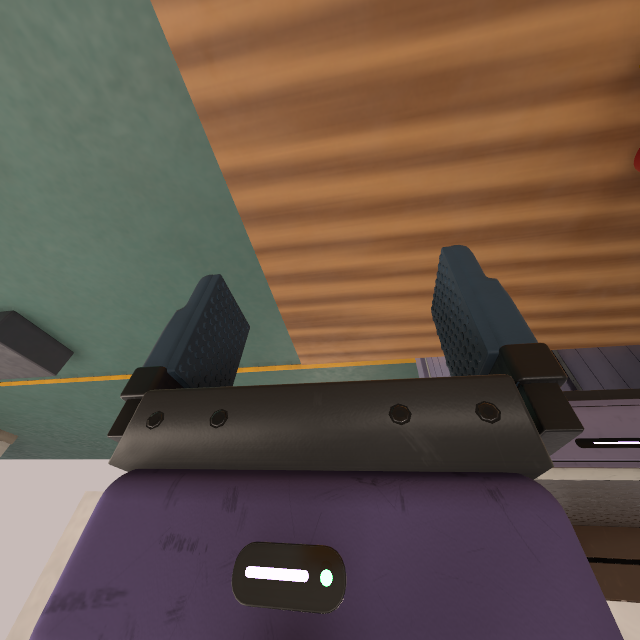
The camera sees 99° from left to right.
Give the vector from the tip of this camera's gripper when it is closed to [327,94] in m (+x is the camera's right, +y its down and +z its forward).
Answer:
(0.002, -0.191, 0.116)

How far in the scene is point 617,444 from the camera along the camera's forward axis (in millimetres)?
448

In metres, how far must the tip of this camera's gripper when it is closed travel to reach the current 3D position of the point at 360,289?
0.292

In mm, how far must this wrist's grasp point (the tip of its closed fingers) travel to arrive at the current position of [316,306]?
316

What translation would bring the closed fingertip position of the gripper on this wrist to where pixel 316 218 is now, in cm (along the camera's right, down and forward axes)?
(-0.9, -11.1, 20.4)

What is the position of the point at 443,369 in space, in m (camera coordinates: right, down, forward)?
(0.424, 0.170, 0.939)

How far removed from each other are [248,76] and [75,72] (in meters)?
1.048

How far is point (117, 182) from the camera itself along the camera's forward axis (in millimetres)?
1069

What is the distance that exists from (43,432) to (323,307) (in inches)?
185.70

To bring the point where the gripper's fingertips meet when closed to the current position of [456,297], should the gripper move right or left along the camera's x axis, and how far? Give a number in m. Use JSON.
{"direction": "right", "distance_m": 0.043}

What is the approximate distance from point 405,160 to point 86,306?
1983 millimetres

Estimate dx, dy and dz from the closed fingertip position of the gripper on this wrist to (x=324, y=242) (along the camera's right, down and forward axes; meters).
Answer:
(0.001, -0.089, 0.228)

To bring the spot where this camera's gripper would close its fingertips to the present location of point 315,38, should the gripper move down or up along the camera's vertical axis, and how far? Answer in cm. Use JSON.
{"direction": "up", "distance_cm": 21.5}

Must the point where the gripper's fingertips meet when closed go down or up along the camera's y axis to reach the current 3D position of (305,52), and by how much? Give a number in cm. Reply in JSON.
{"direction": "up", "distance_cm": 21.0}

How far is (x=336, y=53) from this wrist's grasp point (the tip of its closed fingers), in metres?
0.230

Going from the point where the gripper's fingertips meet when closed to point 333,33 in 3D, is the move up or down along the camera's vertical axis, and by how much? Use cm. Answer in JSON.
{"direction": "up", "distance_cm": 21.6}

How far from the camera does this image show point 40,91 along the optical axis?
0.869 metres

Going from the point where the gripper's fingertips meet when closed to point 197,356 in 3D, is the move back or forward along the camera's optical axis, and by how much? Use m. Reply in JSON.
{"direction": "back", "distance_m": 0.029}

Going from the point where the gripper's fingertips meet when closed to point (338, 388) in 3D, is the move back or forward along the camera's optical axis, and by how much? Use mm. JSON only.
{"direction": "back", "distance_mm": 64}

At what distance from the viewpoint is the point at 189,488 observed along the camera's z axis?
5.7cm
